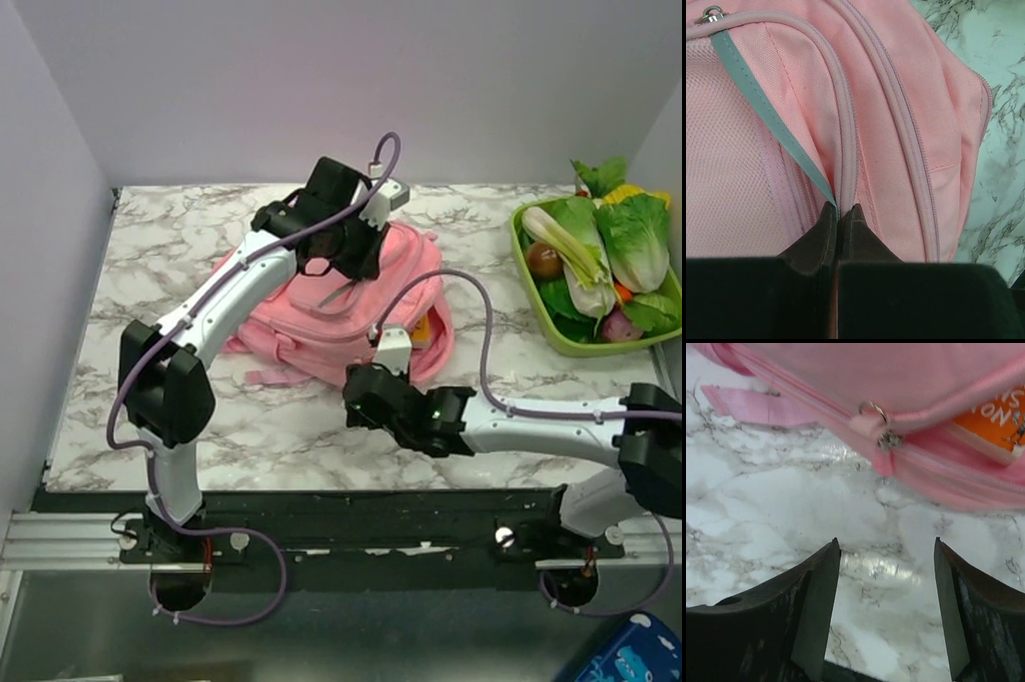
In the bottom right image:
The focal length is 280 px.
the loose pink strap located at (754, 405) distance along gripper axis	15.6 cm.
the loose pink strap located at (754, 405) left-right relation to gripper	Left.
